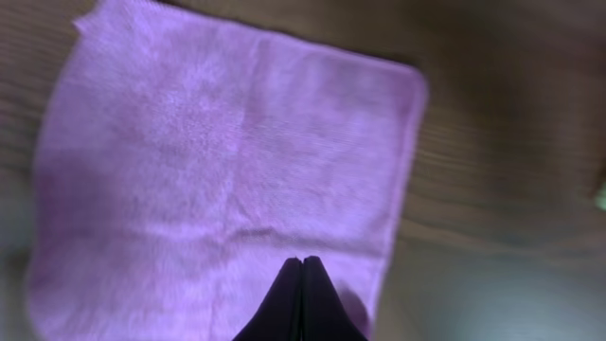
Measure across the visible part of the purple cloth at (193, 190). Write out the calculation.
True span ≈ 30.0 cm
Endpoints: (36, 156), (394, 235)
Span in pixels = sqrt((394 - 36)^2 + (235 - 156)^2) = 367 px
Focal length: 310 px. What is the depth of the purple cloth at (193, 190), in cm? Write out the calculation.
Distance = focal length * true span / span in pixels = 310 * 30.0 / 367 = 25.3 cm
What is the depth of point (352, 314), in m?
0.290
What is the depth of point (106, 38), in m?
0.225
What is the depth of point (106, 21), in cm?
22.4
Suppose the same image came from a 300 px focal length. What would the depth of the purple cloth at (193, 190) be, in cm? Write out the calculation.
Distance = focal length * true span / span in pixels = 300 * 30.0 / 367 = 24.5 cm
